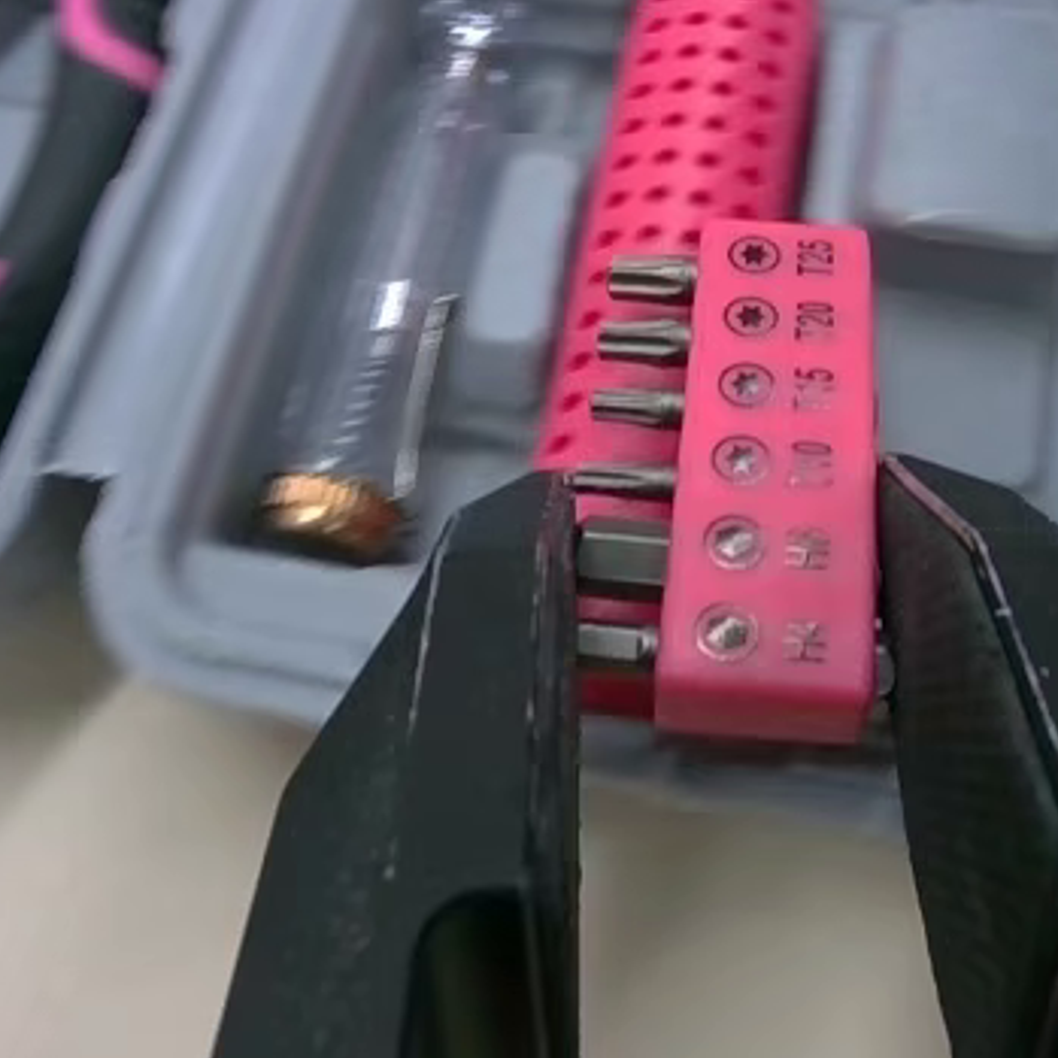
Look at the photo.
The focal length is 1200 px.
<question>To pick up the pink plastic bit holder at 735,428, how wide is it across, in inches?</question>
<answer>0.6 in</answer>
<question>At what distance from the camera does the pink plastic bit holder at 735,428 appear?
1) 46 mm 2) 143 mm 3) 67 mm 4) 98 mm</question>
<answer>4</answer>
